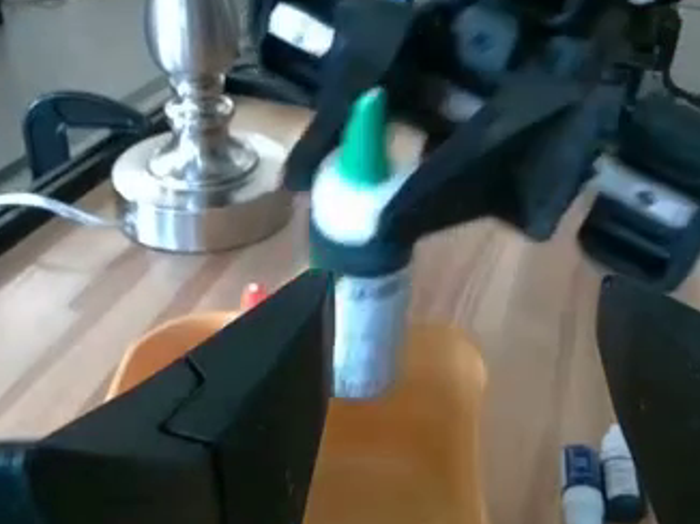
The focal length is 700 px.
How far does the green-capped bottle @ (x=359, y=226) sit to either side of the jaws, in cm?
left 2.6
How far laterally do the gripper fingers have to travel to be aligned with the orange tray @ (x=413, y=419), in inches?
left 0.5
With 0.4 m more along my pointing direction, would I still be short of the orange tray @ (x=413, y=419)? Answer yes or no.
no
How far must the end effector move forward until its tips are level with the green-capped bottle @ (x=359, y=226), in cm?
7.5
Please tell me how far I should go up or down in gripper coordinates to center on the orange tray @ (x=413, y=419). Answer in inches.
down 6.0
